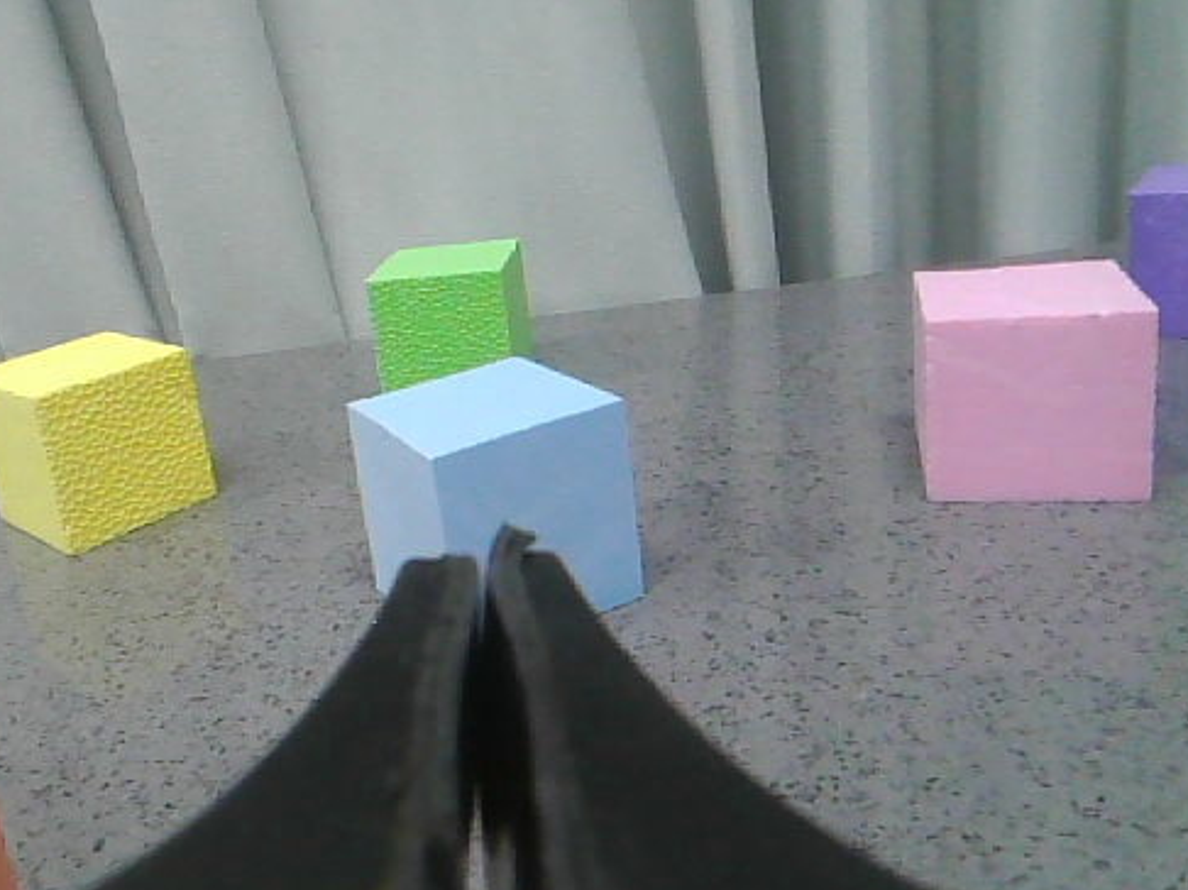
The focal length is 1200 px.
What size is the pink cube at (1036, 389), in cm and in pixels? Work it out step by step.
True size ≈ 7.8 cm
Edge pixels: (1036, 265), (1036, 500)
Size in pixels = 500 − 265 = 235 px
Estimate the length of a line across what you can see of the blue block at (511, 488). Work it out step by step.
True size ≈ 8.1 cm
Edge pixels: (363, 504), (633, 476)
Size in pixels = √((633 − 363)² + (504 − 476)²) = 271 px
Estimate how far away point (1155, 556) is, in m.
0.329
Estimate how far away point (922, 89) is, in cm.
66.6
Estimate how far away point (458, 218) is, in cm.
65.2
